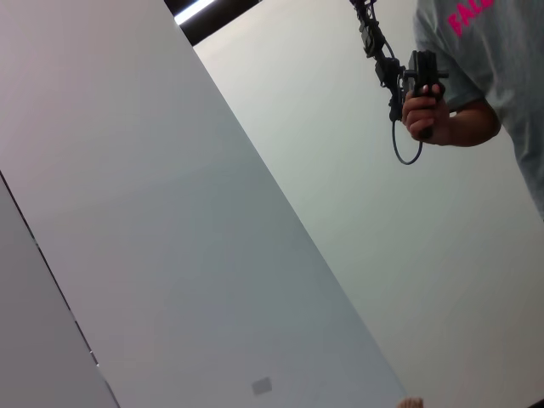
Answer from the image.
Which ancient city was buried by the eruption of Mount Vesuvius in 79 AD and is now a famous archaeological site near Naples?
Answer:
The city was Pompeii.
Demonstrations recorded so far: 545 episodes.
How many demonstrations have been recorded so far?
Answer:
545 episodes
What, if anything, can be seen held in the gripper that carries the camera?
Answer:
Nothing can be seen held in the camera's gripper in this view.
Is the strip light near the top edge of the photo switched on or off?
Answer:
Switched on
I'd like the distance from the camera to the spot at [209, 342]. Answer in inches. Format: JSON
Answer:
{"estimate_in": 36.0}
Checking: how far is the spot at [406, 232] from my camera right now in inches? Format: JSON
Answer:
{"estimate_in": 78.1}
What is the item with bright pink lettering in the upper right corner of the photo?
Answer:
It is a grey shirt worn by a person.
For this image, determine the depth of the black handle at [423, 85]. Answer in inches. Format: JSON
Answer:
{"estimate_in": 41.9}
depth from camera for the spot at [206, 316]
Answer in inches. Format: JSON
Answer:
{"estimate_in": 36.5}
